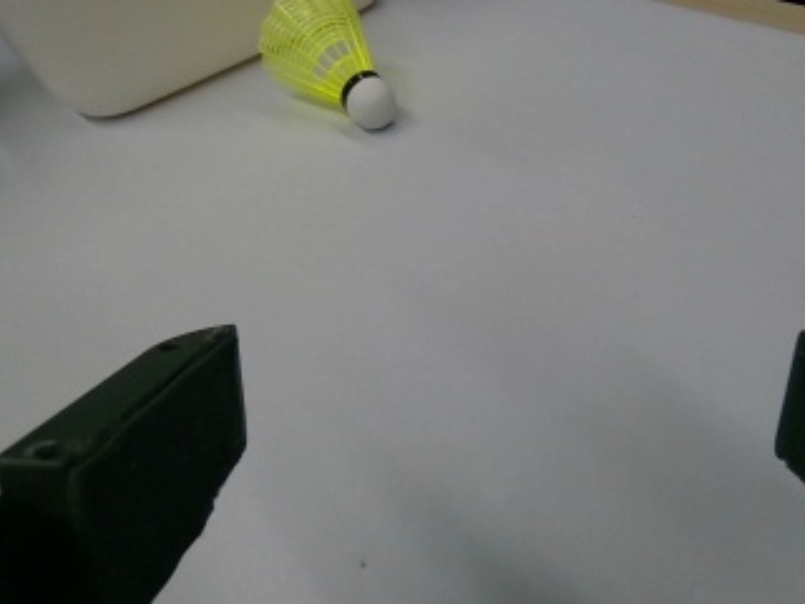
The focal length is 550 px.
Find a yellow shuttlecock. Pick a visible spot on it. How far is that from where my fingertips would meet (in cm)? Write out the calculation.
Where the fingertips would meet: at (497, 333), depth ≈ 11.2 cm
Yellow shuttlecock: at (313, 41), depth ≈ 29.4 cm
Forward = object depth - fingertip depth = 29.4 - 11.2 = 18.2 cm
Right of the fingertips ≈ -8.5 cm
Down from the fingertips ≈ -14.7 cm
Total distance = sqrt(forward^2 + right^2 + down^2) = sqrt(18.2^2 + (-8.5)^2 + (-14.7)^2) = 24.9 cm
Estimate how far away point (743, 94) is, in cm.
28.8
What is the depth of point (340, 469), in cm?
17.1
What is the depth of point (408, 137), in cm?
29.4
